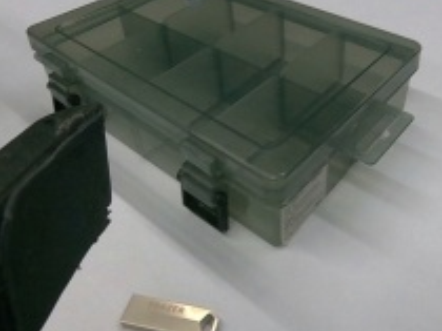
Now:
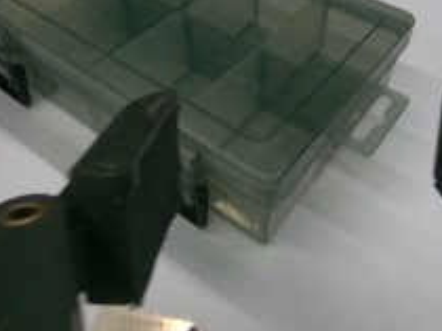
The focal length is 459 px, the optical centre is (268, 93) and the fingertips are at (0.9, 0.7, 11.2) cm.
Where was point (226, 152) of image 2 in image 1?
[239, 156]
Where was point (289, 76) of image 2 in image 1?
[309, 101]
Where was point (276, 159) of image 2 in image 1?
[282, 162]
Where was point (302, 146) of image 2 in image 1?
[305, 153]
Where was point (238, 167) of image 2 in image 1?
[249, 169]
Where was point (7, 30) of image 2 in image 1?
[67, 65]
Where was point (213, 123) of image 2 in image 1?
[232, 134]
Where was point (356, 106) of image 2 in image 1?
[361, 122]
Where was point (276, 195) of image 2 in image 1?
[283, 194]
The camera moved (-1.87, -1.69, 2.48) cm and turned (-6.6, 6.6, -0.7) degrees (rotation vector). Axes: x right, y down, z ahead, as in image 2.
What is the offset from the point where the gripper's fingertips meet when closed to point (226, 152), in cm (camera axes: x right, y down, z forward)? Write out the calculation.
In image 1: (239, 156)
Lens distortion: small
Without the rotation = (239, 156) rotated by (6.6, -6.6, 0.7) degrees = (185, 103)
Disparity in y = 103 - 152 = -49 px
Pixels from centre = 103 - 93 = 10 px
Depth = (focal length * move down - pixels from centre * move ahead) / disparity = (459 * (-1.69) - 10 * 2.48) / (-49) = (-775.71 - 24.8) / (-49) = -800.51 / (-49) = 16.3 cm
Right of the camera = (x - centre x) * depth / focal length = (226 - 268) * 16.3 / 459 = -1.5 cm
Down from the camera = (y - centre y) * depth / focal length = (152 - 93) * 16.3 / 459 = 2.1 cm
From the fingertips = (right, down, depth) - fingertips = (-1.5, 2.1, 16.3) - (0.9, 0.7, 11.2) = (-2.4, 1.4, 5.1) cm
Between the fingers? no
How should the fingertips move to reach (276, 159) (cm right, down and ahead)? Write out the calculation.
In image 1: (282, 162)
Lens distortion: small
Without the rotation = (282, 162) rotated by (6.6, -6.6, 0.7) degrees = (229, 109)
Disparity in y = 109 - 159 = -50 px
Pixels from centre = 109 - 93 = 16 px
Depth = (focal length * move down - pixels from centre * move ahead) / disparity = (459 * (-1.69) - 16 * 2.48) / (-50) = (-775.71 - 39.68) / (-50) = -815.39 / (-50) = 16.3 cm
Right of the camera = (x - centre x) * depth / focal length = (276 - 268) * 16.3 / 459 = 0.3 cm
Down from the camera = (y - centre y) * depth / focal length = (159 - 93) * 16.3 / 459 = 2.3 cm
From the fingertips = (right, down, depth) - fingertips = (0.3, 2.3, 16.3) - (0.9, 0.7, 11.2) = (-0.6, 1.6, 5.1) cm
Between the fingers? no
